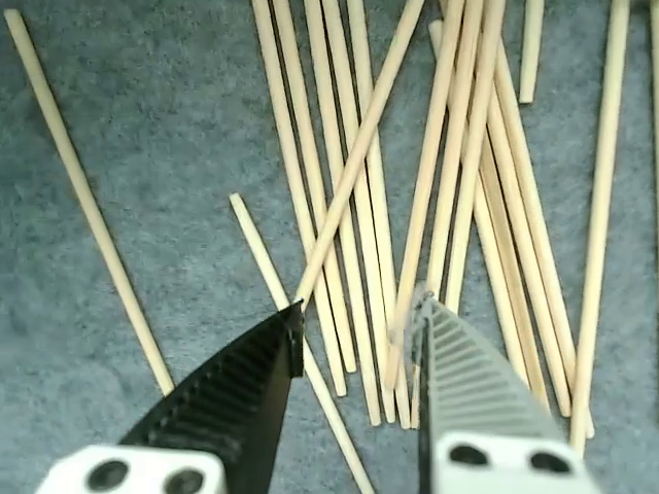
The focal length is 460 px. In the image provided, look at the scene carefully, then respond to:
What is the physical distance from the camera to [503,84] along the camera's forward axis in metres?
0.162

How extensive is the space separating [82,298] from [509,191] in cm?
18.3

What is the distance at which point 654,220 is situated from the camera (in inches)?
6.68

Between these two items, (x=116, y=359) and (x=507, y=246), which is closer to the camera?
(x=507, y=246)

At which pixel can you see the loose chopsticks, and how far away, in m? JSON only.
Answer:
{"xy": [454, 175], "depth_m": 0.172}

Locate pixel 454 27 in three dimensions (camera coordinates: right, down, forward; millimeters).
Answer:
(43, -74, 158)

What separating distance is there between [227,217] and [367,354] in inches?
3.22

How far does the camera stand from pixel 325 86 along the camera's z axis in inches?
6.62

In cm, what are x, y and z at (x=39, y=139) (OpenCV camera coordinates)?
(-11.7, -4.4, 18.9)

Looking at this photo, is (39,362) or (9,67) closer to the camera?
(9,67)

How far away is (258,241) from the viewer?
0.614 feet

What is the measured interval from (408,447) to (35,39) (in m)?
0.230

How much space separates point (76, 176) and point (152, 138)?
0.120ft

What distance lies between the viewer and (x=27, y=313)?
0.212 m

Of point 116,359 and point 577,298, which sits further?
point 116,359

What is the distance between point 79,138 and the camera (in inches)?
7.33

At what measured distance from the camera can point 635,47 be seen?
0.508ft

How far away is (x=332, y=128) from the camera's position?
6.76 inches
